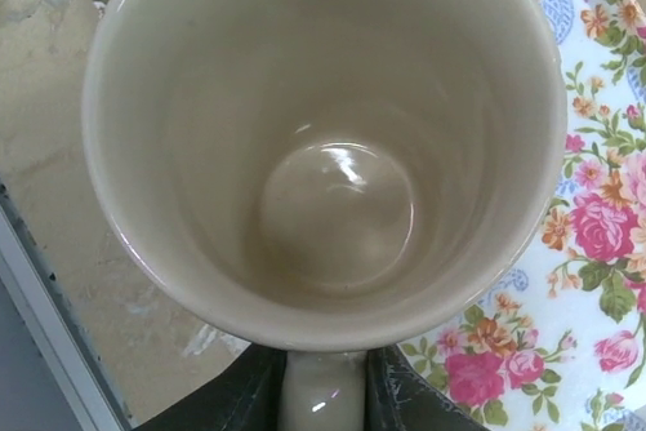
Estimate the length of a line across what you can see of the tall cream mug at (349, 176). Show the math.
Real size ≈ 8.8 cm
Edge pixels: (162, 288), (557, 54)
Size in the image = √((557 - 162)² + (288 - 54)²) = 459 px
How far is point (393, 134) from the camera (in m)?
0.162
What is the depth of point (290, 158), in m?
0.172
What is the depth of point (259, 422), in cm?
9.4
